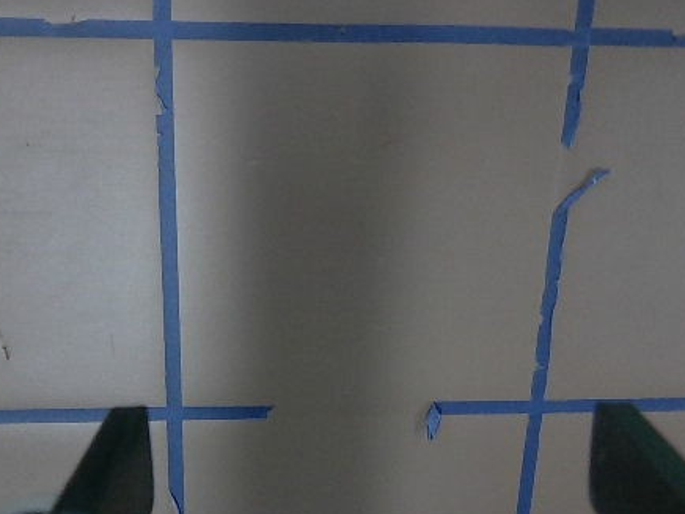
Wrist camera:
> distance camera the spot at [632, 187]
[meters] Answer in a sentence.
It's roughly 0.456 m from the lens.
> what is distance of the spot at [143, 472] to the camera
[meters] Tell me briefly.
Roughly 0.138 m from the viewpoint.
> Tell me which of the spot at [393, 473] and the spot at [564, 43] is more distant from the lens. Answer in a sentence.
It would be the spot at [393, 473].
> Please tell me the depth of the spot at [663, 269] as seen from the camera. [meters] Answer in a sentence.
That's 0.476 m.
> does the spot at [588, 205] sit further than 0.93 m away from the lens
No.
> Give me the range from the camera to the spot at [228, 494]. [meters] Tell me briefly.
Roughly 0.494 m from the viewpoint.
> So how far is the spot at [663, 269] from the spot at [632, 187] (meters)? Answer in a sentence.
I get 0.060 m.
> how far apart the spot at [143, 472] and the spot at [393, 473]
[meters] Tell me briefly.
Just about 0.386 m.
